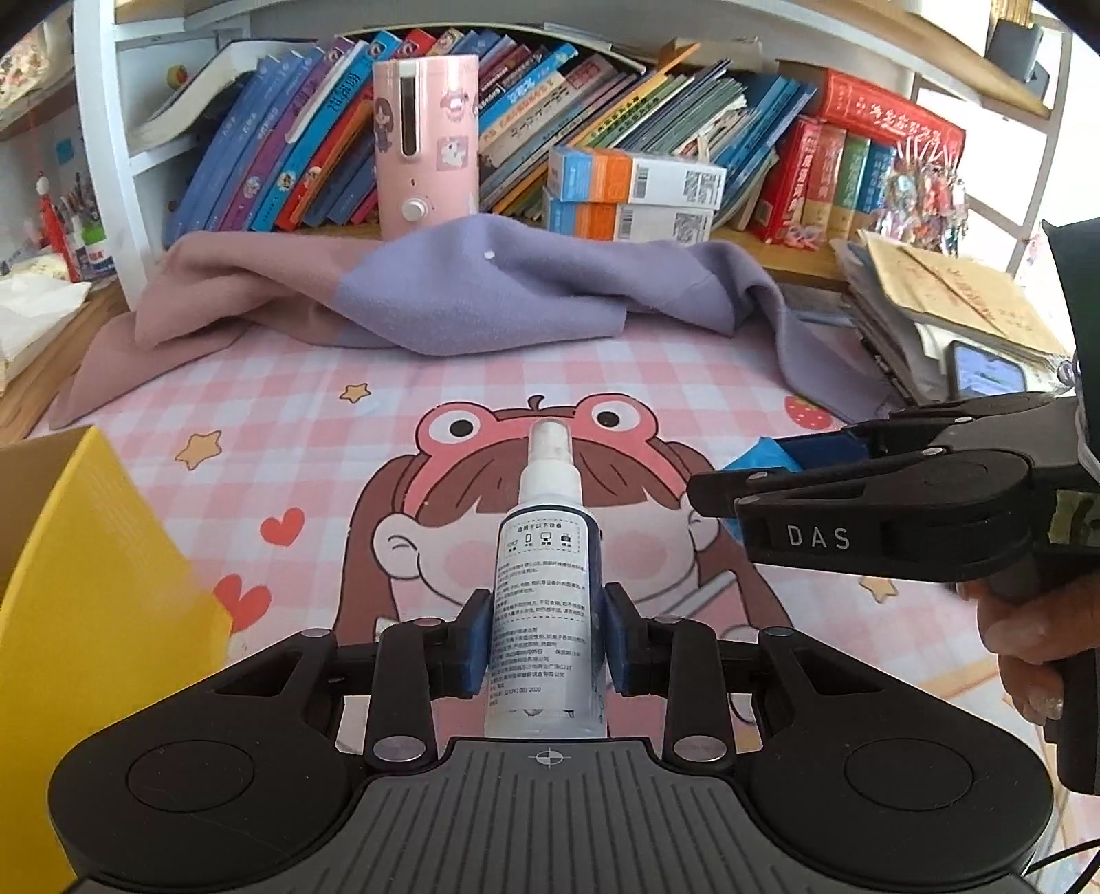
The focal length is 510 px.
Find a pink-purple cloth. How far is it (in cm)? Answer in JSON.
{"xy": [479, 284], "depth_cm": 31.0}
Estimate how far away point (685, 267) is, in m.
0.350
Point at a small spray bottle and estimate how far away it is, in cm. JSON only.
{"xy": [548, 678], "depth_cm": 11.3}
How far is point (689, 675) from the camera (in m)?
0.079
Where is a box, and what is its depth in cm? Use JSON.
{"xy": [582, 175], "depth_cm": 34.8}
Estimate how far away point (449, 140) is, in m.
0.315
